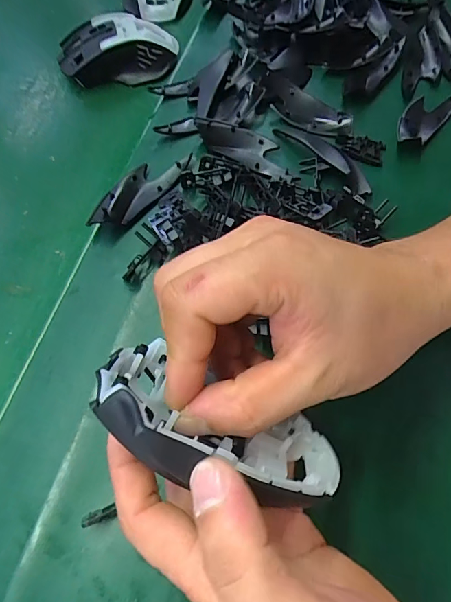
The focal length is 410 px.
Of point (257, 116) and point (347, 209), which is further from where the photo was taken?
point (257, 116)

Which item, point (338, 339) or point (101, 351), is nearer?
point (338, 339)

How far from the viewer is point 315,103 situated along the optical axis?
14.72 inches

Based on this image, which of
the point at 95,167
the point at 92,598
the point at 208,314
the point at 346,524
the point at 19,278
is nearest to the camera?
the point at 208,314

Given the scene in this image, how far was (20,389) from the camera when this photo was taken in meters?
0.276

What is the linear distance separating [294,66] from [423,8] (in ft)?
0.521

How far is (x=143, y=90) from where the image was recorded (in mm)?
389

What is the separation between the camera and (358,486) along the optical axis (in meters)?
0.264

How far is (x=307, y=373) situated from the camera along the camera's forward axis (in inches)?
6.72

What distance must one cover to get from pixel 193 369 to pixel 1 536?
0.573ft

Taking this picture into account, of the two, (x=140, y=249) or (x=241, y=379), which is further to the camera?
(x=140, y=249)

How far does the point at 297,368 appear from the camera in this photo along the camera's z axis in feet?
0.559

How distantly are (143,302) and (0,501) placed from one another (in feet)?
0.494

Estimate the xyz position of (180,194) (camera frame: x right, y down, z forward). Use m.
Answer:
(-0.036, -0.085, 0.327)

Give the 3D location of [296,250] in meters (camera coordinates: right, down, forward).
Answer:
(0.028, -0.020, 0.161)

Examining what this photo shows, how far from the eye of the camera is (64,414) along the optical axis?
268mm

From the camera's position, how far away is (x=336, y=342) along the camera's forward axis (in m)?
0.170

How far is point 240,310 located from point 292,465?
101 mm

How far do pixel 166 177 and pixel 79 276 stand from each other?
10.8 cm

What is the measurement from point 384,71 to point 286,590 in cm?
43.1

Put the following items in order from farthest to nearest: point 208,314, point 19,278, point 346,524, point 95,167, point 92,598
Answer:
point 95,167, point 19,278, point 346,524, point 92,598, point 208,314

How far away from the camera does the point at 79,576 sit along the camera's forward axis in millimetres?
231

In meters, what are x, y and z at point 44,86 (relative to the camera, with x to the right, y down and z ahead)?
(-0.175, -0.208, 0.400)
